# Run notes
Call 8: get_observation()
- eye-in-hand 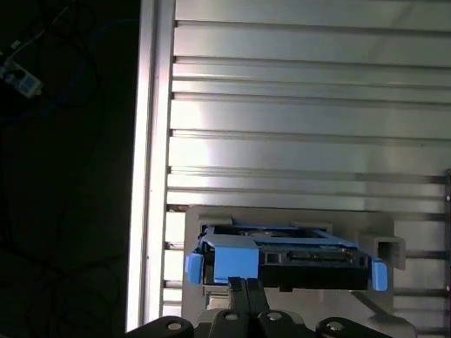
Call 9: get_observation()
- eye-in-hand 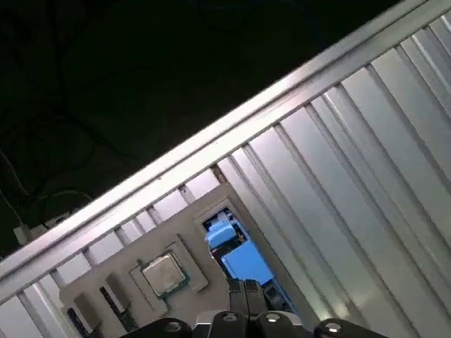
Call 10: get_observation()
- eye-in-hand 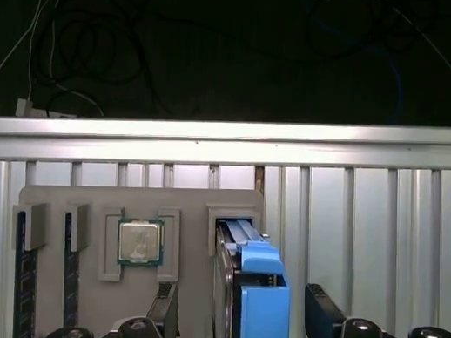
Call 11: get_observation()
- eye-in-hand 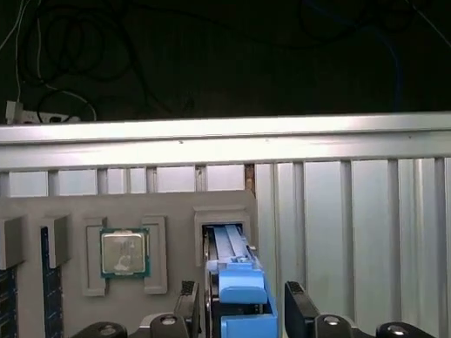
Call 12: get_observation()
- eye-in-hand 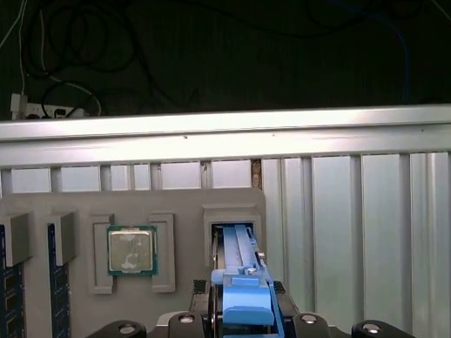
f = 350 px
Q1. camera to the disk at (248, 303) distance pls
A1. The z-distance from the camera to the disk at (248, 303) is 0.118 meters.

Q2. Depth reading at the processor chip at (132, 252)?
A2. The depth of the processor chip at (132, 252) is 0.254 meters.

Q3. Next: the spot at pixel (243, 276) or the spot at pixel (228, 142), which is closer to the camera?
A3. In this photo, of the spot at pixel (243, 276) and the spot at pixel (228, 142), the one closer to the camera is the spot at pixel (243, 276).

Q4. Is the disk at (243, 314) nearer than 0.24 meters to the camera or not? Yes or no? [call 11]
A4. Yes.

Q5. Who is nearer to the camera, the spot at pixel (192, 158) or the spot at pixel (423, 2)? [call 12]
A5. Of the spot at pixel (192, 158) and the spot at pixel (423, 2), the one in front from the camera's view is the spot at pixel (192, 158).

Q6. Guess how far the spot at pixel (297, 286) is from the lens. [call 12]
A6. From the look of it, the spot at pixel (297, 286) is 0.280 meters from the camera.

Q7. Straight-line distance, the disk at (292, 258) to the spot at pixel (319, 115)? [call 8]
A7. The estimated distance from the spot at pixel (319, 115) to the disk at (292, 258) is 0.203 meters.

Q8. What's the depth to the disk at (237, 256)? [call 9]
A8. The disk at (237, 256) lies at roughly 0.203 meters from the camera.

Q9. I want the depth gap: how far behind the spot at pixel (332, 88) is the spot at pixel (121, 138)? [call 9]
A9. The front-to-back separation from the spot at pixel (332, 88) back to the spot at pixel (121, 138) is 0.814 meters.

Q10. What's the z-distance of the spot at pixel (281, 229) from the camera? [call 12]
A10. Relative to the camera, the spot at pixel (281, 229) sits at a depth of 0.278 meters.

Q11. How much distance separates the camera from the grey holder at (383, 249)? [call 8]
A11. The grey holder at (383, 249) has a depth from the camera of 0.344 meters.

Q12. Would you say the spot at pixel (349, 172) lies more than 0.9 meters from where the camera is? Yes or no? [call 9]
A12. No.

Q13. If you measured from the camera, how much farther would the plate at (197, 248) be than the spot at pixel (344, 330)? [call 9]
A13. From the camera, the plate at (197, 248) is more distant than the spot at pixel (344, 330) by 0.241 meters.

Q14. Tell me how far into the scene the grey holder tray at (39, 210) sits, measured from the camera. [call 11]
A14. Along the camera's viewing axis, the grey holder tray at (39, 210) is 0.267 meters out.

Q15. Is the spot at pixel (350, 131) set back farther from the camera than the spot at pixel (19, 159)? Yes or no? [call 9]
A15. No.

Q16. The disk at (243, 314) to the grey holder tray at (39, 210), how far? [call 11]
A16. distance from the disk at (243, 314) to the grey holder tray at (39, 210) is roughly 0.209 meters

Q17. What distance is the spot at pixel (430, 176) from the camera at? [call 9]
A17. Relative to the camera, the spot at pixel (430, 176) sits at a depth of 0.369 meters.

